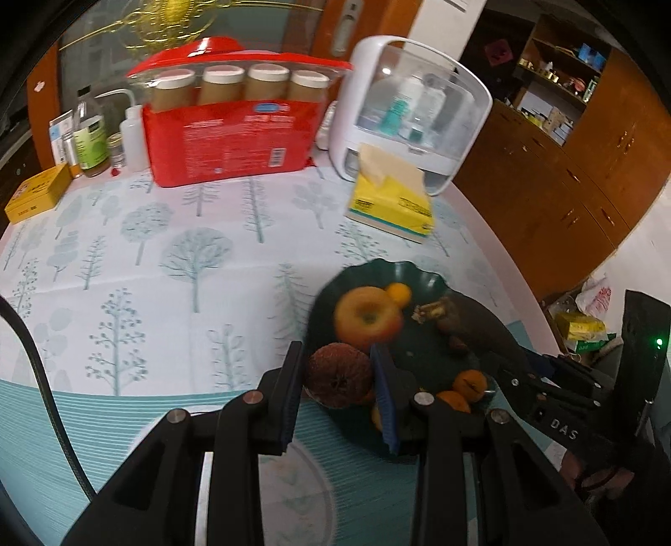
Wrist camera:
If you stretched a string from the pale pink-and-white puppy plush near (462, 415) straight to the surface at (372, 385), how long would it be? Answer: Not found.
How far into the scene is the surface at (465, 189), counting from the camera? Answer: ~72.5in.
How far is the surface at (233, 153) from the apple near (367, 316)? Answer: ~12.4in.
